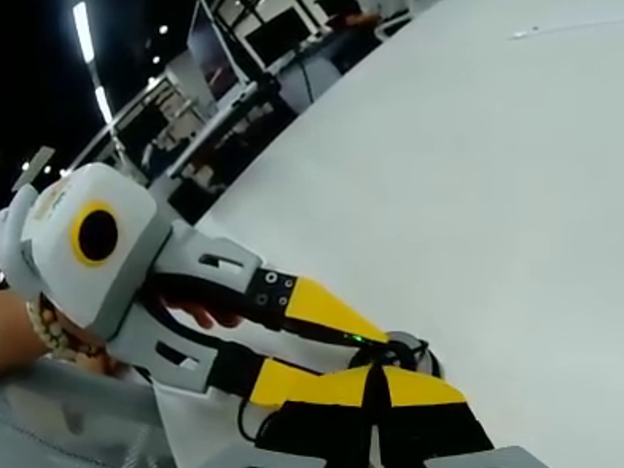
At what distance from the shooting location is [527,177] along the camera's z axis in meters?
0.172

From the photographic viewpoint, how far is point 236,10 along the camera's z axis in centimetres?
414.1

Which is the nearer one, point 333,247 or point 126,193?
point 126,193

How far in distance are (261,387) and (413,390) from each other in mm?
71

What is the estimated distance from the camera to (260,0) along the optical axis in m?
3.855

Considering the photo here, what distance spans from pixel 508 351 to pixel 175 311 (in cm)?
37.0

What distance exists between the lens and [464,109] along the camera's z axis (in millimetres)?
276

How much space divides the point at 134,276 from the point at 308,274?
0.140 metres

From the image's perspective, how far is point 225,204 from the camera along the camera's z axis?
0.557 metres

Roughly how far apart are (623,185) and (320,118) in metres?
0.495

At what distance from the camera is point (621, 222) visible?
10.9 cm

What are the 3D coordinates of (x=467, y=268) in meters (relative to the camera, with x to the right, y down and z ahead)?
(0.081, 0.020, 0.164)

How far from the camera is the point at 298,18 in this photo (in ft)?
8.270

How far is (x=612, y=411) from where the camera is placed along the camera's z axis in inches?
2.77

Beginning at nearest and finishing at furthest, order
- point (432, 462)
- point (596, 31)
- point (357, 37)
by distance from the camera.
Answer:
1. point (432, 462)
2. point (596, 31)
3. point (357, 37)

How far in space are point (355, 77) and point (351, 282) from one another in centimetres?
55.2

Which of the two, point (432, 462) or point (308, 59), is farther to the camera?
point (308, 59)

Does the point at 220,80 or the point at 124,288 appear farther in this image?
the point at 220,80

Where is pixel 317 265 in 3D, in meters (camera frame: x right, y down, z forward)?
(0.004, 0.024, 0.259)

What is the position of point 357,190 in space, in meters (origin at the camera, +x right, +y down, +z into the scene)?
(0.041, -0.039, 0.299)

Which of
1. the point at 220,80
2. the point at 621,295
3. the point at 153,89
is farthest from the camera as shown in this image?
the point at 153,89

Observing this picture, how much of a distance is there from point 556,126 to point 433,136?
117mm

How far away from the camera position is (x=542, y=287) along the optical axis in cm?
12.5
